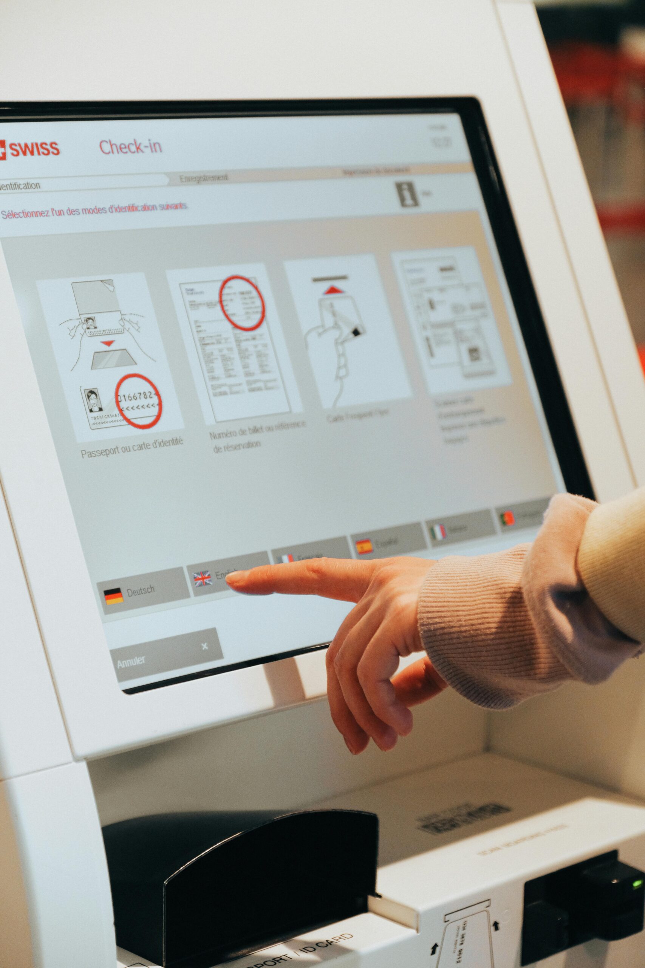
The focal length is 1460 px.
Q1. What's the z-distance of the ribbed cuff located at (486, 631) from the camera? (Unit: inches) Answer in a sentence.
A1. Looking through the camera, the ribbed cuff located at (486, 631) is about 30.4 inches away.

Q2. From the camera, how far is the point at (184, 679)? (Unit: inches) Answer in a sentence.
A2. The z-distance from the camera to the point at (184, 679) is 32.2 inches.

Q3. Where along the depth axis is the point at (67, 361), counting from the camera? (Unit: inches) Answer in a sentence.
A3. In this image, the depth of the point at (67, 361) is roughly 32.8 inches.

Q4. How far is the point at (199, 415) from me, looking through this camera? (Unit: inches) Answer in a sentence.
A4. Judging by eye, the point at (199, 415) is 34.1 inches from the camera.

Q5. what is distance of the point at (19, 126) to the camera
(Unit: inches) Answer in a sentence.
A5. Along the camera's viewing axis, the point at (19, 126) is 33.4 inches out.

Q6. what is distance between the ribbed cuff located at (486, 631) and the point at (199, 415)
(Unit: inches) Answer in a sentence.
A6. The direct distance between the ribbed cuff located at (486, 631) and the point at (199, 415) works out to 8.7 inches.

